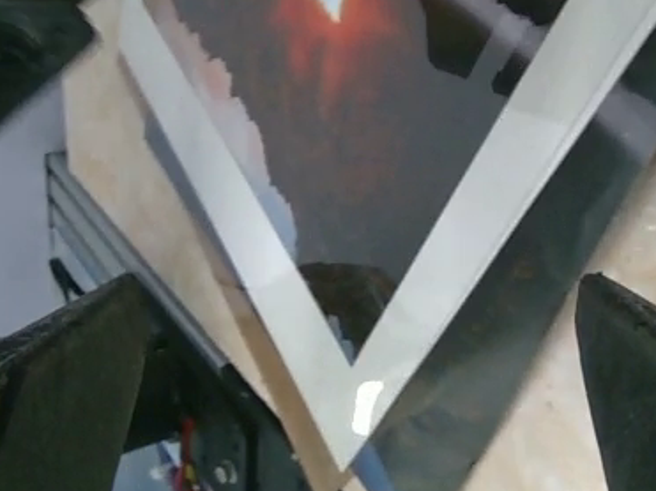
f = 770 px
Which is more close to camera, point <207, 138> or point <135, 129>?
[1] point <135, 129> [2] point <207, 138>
[2]
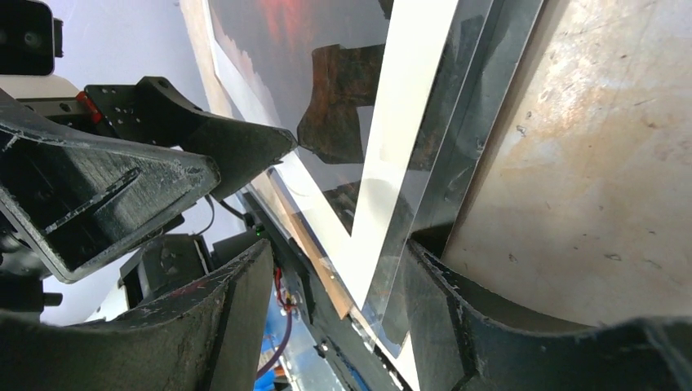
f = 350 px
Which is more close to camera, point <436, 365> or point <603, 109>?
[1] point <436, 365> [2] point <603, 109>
[2]
